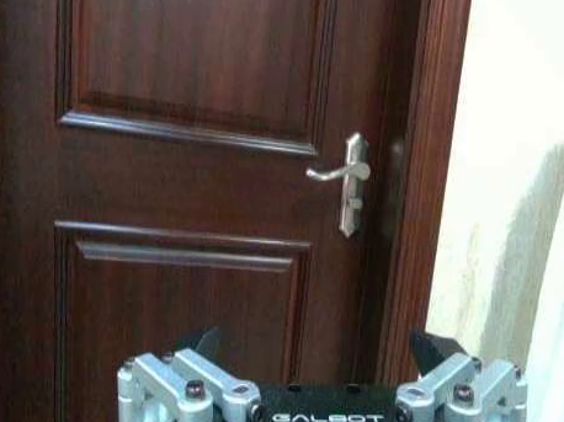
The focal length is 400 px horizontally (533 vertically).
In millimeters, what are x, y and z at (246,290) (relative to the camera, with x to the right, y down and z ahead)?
(-60, 106, 718)

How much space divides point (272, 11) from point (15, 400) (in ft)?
2.09

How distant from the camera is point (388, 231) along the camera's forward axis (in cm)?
67.9

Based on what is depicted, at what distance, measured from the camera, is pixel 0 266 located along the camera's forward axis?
63.9 centimetres

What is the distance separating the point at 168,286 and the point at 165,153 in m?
0.17

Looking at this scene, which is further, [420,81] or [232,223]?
[232,223]

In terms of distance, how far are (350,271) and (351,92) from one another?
0.24m

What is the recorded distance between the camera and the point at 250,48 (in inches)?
26.20

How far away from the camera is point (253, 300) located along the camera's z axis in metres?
0.72

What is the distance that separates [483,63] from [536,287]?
0.32 metres

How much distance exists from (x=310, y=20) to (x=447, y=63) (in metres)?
0.23

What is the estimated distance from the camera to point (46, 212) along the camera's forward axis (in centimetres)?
64.0

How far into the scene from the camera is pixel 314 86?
0.69 meters

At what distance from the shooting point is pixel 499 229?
686 millimetres

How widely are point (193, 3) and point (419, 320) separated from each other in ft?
1.74

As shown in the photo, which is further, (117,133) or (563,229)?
(563,229)

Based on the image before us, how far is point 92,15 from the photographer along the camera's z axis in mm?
616

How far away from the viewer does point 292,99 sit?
2.256 feet

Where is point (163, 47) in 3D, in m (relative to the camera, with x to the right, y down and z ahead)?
(-0.186, -0.194, 0.641)

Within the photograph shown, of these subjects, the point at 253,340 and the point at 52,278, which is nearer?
the point at 52,278

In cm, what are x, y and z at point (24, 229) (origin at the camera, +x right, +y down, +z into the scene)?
(-39.9, 2.1, 63.8)
